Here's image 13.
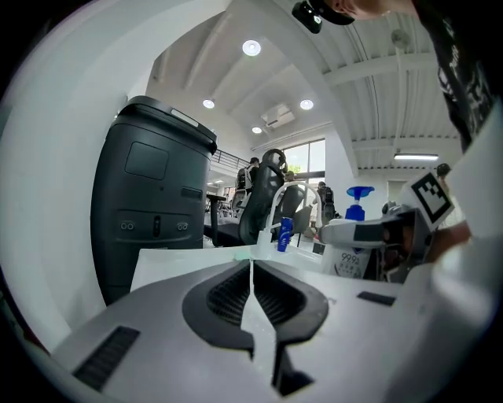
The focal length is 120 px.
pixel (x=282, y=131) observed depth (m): 5.36
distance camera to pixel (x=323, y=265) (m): 0.14
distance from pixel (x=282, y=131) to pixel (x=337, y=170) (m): 3.25
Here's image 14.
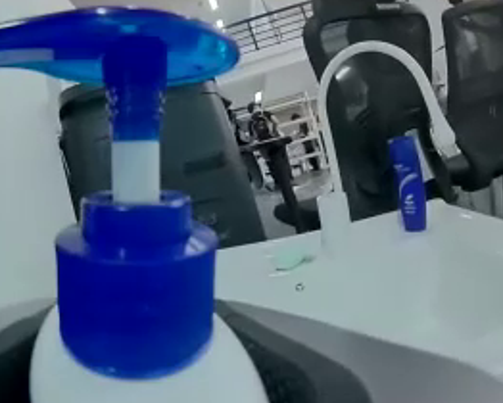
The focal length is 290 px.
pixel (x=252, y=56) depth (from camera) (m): 5.54
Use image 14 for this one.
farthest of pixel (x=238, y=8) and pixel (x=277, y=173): pixel (x=238, y=8)
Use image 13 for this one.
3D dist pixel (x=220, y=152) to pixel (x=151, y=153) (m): 6.22
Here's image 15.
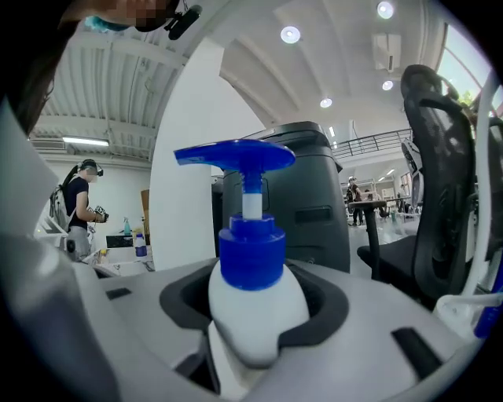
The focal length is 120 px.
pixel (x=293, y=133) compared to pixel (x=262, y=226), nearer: pixel (x=262, y=226)
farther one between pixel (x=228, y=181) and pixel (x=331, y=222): pixel (x=228, y=181)
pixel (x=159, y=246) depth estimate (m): 0.33
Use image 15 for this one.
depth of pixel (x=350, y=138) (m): 4.19
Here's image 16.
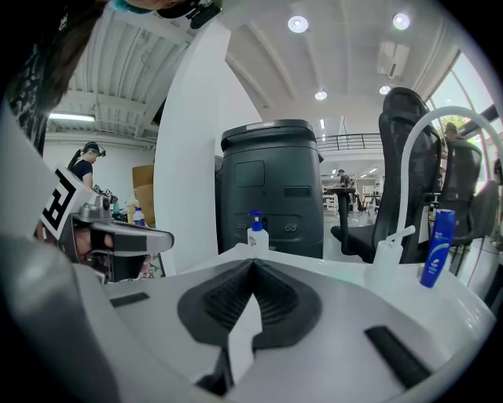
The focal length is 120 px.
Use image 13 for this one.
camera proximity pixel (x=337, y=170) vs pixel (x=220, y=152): pixel (x=337, y=170)
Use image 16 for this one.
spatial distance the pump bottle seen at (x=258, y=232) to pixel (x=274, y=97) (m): 6.68
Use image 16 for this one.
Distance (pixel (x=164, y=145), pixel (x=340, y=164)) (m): 6.07
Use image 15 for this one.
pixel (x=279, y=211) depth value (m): 0.41
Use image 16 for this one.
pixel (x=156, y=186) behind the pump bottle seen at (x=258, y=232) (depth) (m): 0.18
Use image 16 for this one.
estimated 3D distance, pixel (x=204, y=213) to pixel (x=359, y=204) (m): 6.29
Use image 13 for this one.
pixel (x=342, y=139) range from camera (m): 2.01
